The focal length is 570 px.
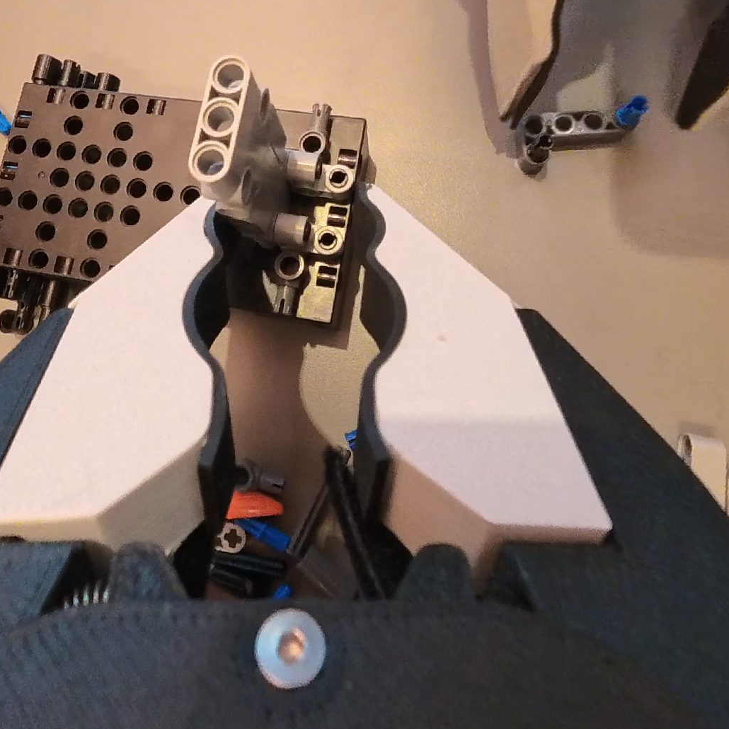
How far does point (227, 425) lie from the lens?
8.0cm

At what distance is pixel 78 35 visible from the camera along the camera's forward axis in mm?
171

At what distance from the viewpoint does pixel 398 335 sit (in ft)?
0.301

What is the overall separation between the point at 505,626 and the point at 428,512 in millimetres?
16

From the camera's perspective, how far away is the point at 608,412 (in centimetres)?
8.3

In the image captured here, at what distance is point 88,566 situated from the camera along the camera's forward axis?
6.5 centimetres

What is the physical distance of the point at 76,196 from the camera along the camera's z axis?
146 mm

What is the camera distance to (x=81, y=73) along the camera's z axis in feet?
0.508

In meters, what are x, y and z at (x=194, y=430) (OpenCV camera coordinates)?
(-0.022, 0.008, 0.074)

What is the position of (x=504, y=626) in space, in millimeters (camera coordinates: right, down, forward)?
(12, 22, 58)

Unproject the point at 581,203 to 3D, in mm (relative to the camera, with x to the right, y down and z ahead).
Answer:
(62, -48, 168)

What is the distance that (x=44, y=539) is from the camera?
63 mm

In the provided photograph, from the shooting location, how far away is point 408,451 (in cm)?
7.5
